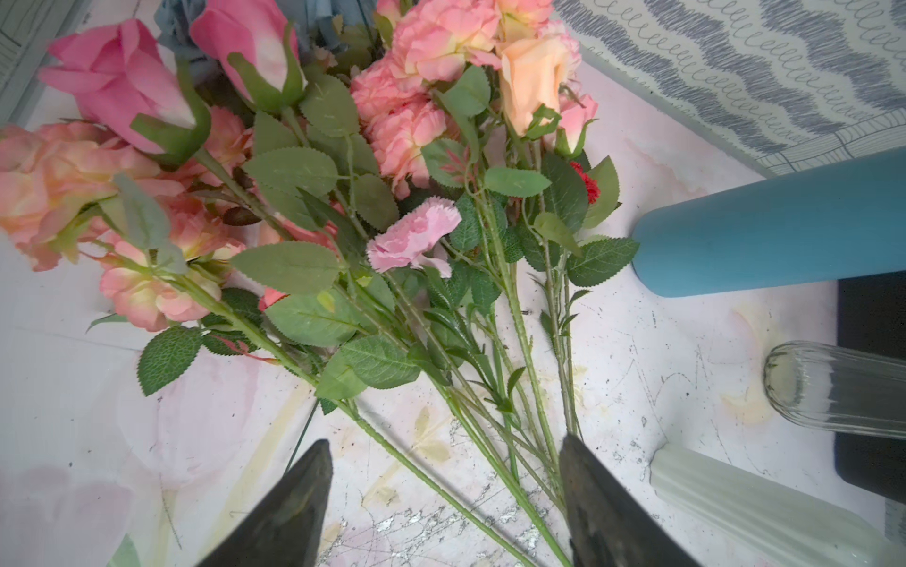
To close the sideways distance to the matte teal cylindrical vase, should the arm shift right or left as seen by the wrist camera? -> right
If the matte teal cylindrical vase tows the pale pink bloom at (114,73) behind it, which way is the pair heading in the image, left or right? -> right
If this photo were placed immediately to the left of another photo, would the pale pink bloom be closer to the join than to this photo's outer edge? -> no
